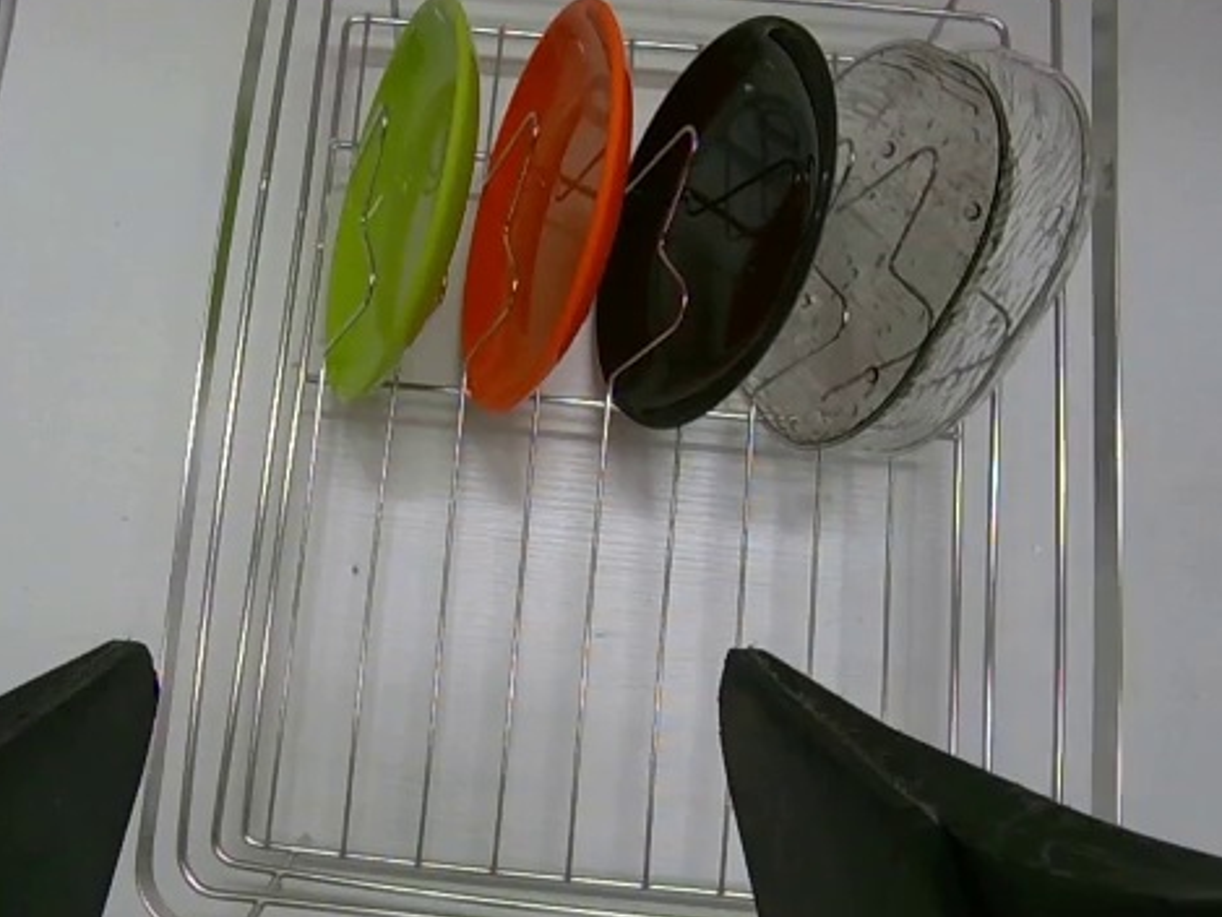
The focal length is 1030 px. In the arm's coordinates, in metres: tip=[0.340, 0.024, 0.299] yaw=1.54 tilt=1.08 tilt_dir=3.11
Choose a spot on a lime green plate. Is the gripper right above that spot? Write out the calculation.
Lime green plate: pixel (415, 155)
Going straight down, the gripper lands at: (455, 727)
Error right in the image: about -0.014 m
Error up in the image: about 0.192 m
Image right, in the arm's axes = (cos(yaw), sin(yaw)) = (cos(1.54), sin(1.54)) = (0.031, 1.000)
Image up, in the arm's axes = (-sin(yaw), cos(yaw)) = (-1.000, 0.031)
Move = error right * image right + error up * image up = -0.014 * (0.031, 1.000) + 0.192 * (-1.000, 0.031) = (-0.192, -0.008) m
Target = tip + move = (0.340, 0.024) + (-0.192, -0.008) = (0.148, 0.016) m
Length of the move = sqrt((-0.192)^2 + (-0.008)^2) = 0.192 m
Lined up (within 0.02 m)? 0.192 >= 0.02, so no
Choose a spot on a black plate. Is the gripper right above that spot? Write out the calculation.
Black plate: pixel (756, 95)
Going straight down, the gripper lands at: (455, 727)
Error right in the image: about 0.104 m
Error up in the image: about 0.214 m
Image right, in the arm's axes = (cos(yaw), sin(yaw)) = (cos(1.54), sin(1.54)) = (0.031, 1.000)
Image up, in the arm's axes = (-sin(yaw), cos(yaw)) = (-1.000, 0.031)
Move = error right * image right + error up * image up = 0.104 * (0.031, 1.000) + 0.214 * (-1.000, 0.031) = (-0.211, 0.111) m
Target = tip + move = (0.340, 0.024) + (-0.211, 0.111) = (0.129, 0.135) m
Length of the move = sqrt((-0.211)^2 + 0.111^2) = 0.238 m
Lined up (within 0.02 m)? 0.238 >= 0.02, so no
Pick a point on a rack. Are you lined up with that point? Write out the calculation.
Rack: pixel (454, 621)
Going straight down, the gripper lands at: (455, 727)
Error right in the image: about 0.000 m
Error up in the image: about 0.045 m
Image right, in the arm's axes = (cos(yaw), sin(yaw)) = (cos(1.54), sin(1.54)) = (0.031, 1.000)
Image up, in the arm's axes = (-sin(yaw), cos(yaw)) = (-1.000, 0.031)
Move = error right * image right + error up * image up = 0.000 * (0.031, 1.000) + 0.045 * (-1.000, 0.031) = (-0.045, 0.001) m
Target = tip + move = (0.340, 0.024) + (-0.045, 0.001) = (0.295, 0.025) m
Length of the move = sqrt((-0.045)^2 + 0.001^2) = 0.045 m
Lined up (within 0.02 m)? 0.045 >= 0.02, so no
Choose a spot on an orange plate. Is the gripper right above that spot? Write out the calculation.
Orange plate: pixel (553, 191)
Going straight down, the gripper lands at: (455, 727)
Error right in the image: about 0.034 m
Error up in the image: about 0.184 m
Image right, in the arm's axes = (cos(yaw), sin(yaw)) = (cos(1.54), sin(1.54)) = (0.031, 1.000)
Image up, in the arm's axes = (-sin(yaw), cos(yaw)) = (-1.000, 0.031)
Move = error right * image right + error up * image up = 0.034 * (0.031, 1.000) + 0.184 * (-1.000, 0.031) = (-0.183, 0.040) m
Target = tip + move = (0.340, 0.024) + (-0.183, 0.040) = (0.157, 0.064) m
Length of the move = sqrt((-0.183)^2 + 0.040^2) = 0.187 m
Lined up (within 0.02 m)? 0.187 >= 0.02, so no
